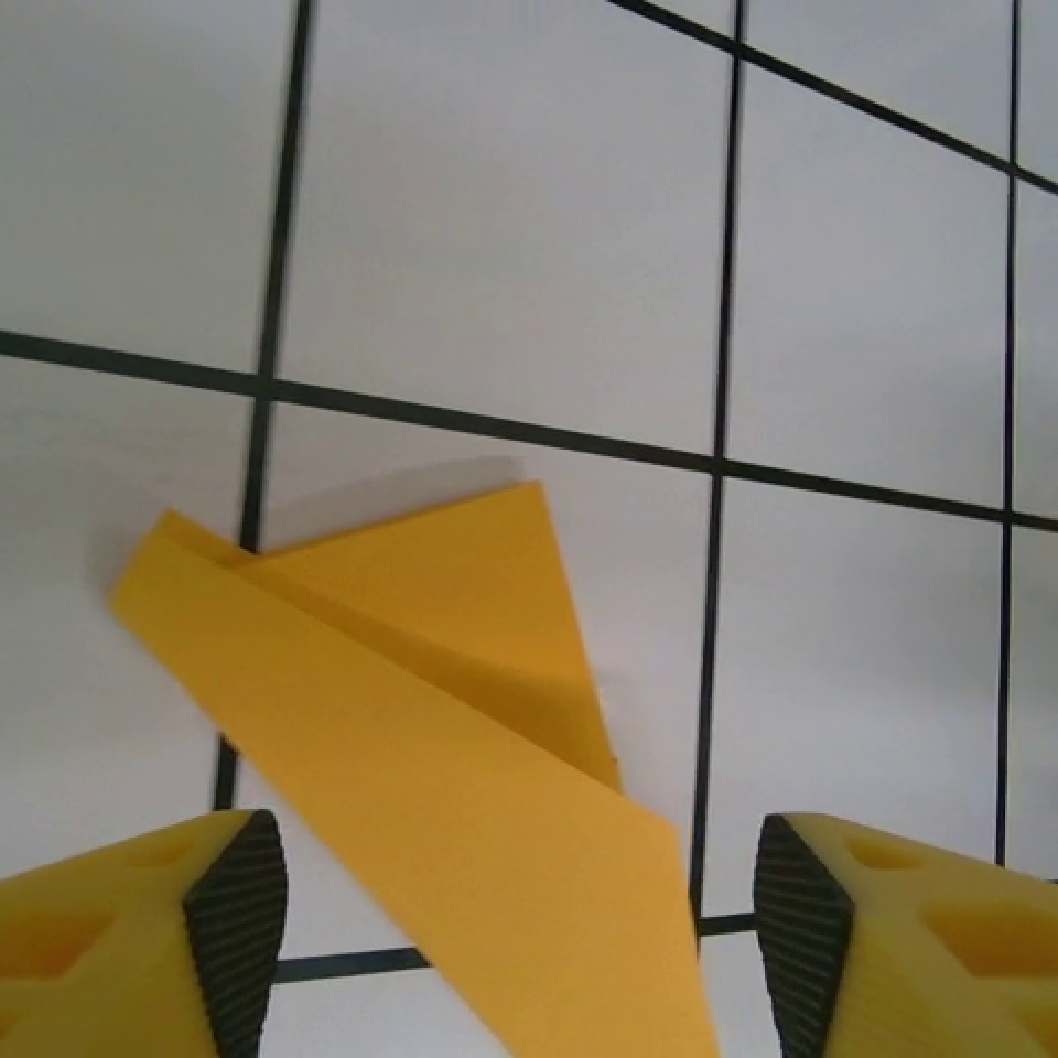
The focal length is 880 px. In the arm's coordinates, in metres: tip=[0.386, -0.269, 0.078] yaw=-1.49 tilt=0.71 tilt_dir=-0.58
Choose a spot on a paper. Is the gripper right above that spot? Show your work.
Paper: at (395, 671)
Spot straight below the gripper: (337, 756)
Offset right in the picture ≈ 0.010 m
Offset up in the picture ≈ 0.014 m
Picture right, in the arm's axes = (cos(yaw), sin(yaw)) = (cos(-1.49), sin(-1.49)) = (0.081, -0.997)
Picture up, in the arm's axes = (-sin(yaw), cos(yaw)) = (0.997, 0.081)
Move = offset right × picture right + offset up × picture up = 0.010 × (0.081, -0.997) + 0.014 × (0.997, 0.081) = (0.015, -0.009) m
Target = tip + move = (0.386, -0.269) + (0.015, -0.009) = (0.401, -0.278) m
Distance to move = √(0.015² + (-0.009)²) = 0.017 m
Lined up (within 0.02 m)? 0.017 < 0.02, so yes
